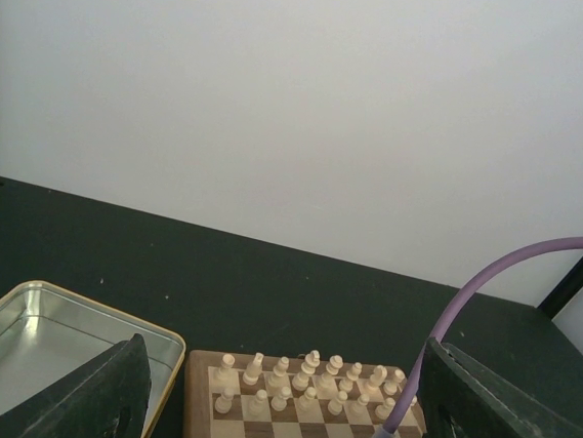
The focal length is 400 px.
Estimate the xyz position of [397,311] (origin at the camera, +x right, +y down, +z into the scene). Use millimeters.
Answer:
(184, 161, 700)

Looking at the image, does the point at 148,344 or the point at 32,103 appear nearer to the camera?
the point at 148,344

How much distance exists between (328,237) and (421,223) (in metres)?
0.186

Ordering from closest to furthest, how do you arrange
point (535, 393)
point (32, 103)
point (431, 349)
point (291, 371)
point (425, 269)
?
1. point (431, 349)
2. point (291, 371)
3. point (32, 103)
4. point (535, 393)
5. point (425, 269)

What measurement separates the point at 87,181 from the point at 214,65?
289 millimetres

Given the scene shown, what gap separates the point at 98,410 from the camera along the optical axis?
71 millimetres

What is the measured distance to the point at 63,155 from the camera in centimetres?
63.8

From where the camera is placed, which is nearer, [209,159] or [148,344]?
[148,344]

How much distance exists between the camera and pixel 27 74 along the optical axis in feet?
1.880

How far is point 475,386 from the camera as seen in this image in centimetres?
7.0

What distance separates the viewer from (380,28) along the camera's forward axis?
0.597m

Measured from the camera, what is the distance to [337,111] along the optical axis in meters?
0.655

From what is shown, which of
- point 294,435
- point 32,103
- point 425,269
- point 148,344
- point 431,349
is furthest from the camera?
point 425,269

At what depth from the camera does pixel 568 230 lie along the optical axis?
85.0 centimetres

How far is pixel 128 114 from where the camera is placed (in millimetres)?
618

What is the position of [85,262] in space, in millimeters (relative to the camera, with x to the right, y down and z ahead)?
(-279, 58, 536)

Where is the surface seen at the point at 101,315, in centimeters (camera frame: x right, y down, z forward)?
(-20.1, 10.2, 41.9)

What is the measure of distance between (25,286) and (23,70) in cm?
35.0

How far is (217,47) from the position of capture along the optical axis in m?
0.585

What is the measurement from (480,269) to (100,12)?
0.845m

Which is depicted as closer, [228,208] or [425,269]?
[228,208]

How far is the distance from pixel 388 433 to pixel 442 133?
58.5 cm

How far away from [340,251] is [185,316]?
377 mm
